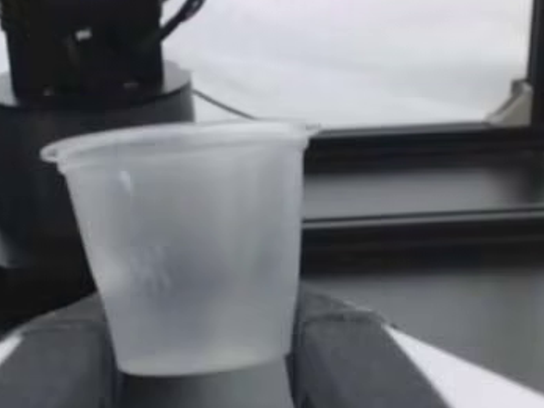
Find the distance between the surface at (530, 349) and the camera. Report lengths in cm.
46.9 centimeters
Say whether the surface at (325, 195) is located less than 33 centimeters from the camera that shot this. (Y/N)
N
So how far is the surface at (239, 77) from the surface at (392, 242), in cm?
35.1 centimeters
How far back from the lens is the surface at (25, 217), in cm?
55.0 centimeters
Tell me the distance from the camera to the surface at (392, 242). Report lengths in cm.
58.1 centimeters
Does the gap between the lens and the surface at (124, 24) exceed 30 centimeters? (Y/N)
Y
